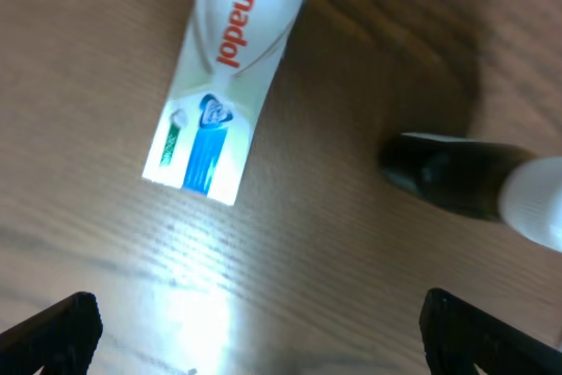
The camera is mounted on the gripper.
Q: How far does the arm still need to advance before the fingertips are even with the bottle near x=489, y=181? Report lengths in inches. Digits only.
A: 1.8
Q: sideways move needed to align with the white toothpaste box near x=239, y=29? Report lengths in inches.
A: left by 0.2
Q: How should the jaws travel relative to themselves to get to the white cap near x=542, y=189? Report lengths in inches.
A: right by 3.7, up by 1.0, forward by 1.0
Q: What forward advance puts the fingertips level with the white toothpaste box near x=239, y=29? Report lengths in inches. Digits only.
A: 4.3
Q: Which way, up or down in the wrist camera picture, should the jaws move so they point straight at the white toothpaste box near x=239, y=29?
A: up
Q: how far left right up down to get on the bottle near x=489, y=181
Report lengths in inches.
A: right by 3.6, up by 0.7
